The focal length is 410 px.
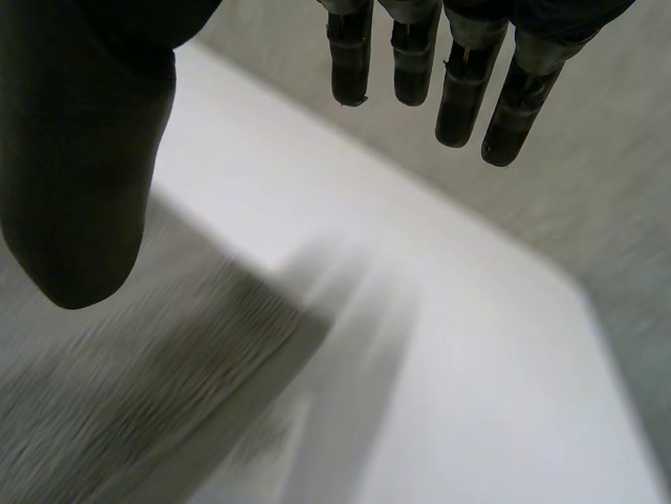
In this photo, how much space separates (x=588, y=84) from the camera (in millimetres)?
464

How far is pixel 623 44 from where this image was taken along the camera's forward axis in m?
0.441

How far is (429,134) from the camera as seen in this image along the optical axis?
0.582m

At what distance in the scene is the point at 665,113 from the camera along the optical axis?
0.448m

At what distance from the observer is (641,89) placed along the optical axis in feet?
1.469

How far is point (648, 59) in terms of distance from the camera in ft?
1.433

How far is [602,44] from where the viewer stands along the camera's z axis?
0.447 m

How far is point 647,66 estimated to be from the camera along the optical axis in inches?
17.29
